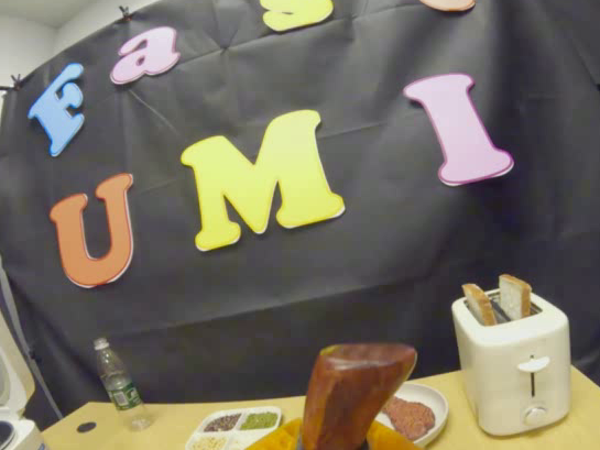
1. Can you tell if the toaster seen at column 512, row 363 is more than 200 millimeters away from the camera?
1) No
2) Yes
2)
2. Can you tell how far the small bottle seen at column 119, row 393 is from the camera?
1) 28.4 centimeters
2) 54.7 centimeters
2)
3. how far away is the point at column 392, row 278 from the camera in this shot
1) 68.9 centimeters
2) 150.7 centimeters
1)
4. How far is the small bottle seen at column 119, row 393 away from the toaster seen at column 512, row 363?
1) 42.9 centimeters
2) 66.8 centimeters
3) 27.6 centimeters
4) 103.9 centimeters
2)
